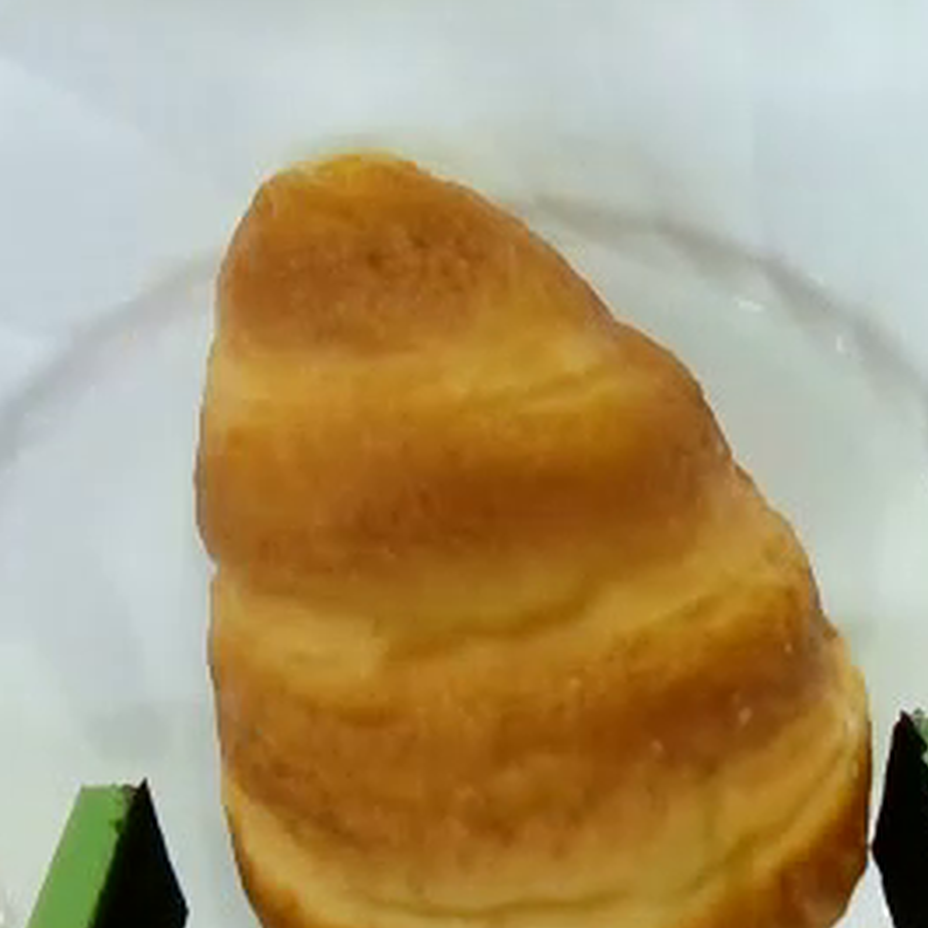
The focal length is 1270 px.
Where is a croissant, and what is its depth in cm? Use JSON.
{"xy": [544, 709], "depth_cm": 10.7}
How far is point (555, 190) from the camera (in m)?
0.126
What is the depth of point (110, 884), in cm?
11.7
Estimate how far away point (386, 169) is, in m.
0.112
